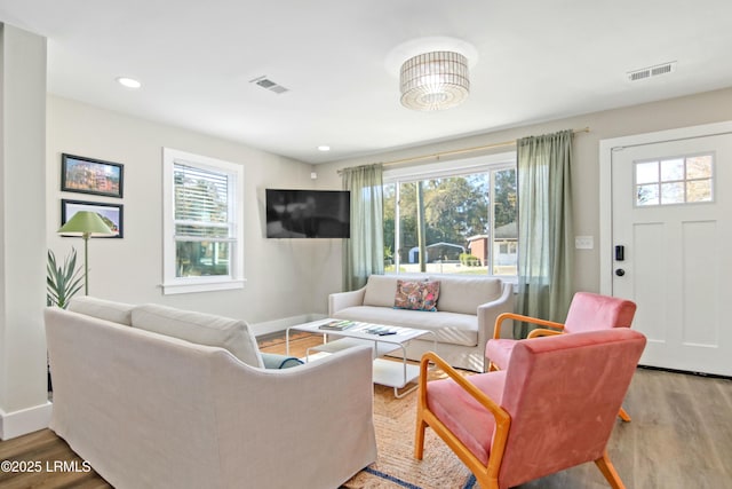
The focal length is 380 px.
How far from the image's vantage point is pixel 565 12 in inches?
85.3

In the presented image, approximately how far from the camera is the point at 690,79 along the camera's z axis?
3.02 metres

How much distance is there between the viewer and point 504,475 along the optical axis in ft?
4.62

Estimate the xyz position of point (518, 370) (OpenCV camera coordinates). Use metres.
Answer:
(0.53, 0.43, 1.31)

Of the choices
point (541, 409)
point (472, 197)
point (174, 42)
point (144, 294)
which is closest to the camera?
point (541, 409)

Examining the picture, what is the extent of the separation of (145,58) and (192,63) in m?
0.31

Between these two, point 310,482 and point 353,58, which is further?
point 353,58

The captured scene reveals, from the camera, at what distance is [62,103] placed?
329 centimetres

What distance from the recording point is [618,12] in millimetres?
2164

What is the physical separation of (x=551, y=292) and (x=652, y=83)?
1973mm

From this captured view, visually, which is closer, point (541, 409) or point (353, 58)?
point (541, 409)

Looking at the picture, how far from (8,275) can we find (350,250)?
11.9ft

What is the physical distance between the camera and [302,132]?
4348 mm

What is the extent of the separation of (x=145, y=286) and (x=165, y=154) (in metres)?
1.40

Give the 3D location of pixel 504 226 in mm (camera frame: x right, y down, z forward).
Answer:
(1580, -208, 4324)

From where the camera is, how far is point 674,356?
11.1 ft

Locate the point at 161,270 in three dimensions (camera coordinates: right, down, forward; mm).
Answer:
(-2131, 275, 3969)

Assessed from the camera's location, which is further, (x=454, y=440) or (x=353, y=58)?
(x=353, y=58)

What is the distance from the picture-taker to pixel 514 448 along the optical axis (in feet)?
4.54

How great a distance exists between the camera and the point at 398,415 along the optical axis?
2.53 m

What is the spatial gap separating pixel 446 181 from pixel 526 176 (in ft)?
3.36

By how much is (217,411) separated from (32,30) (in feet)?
8.69

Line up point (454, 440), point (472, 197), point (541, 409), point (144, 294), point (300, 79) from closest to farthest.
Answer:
point (541, 409), point (454, 440), point (300, 79), point (144, 294), point (472, 197)
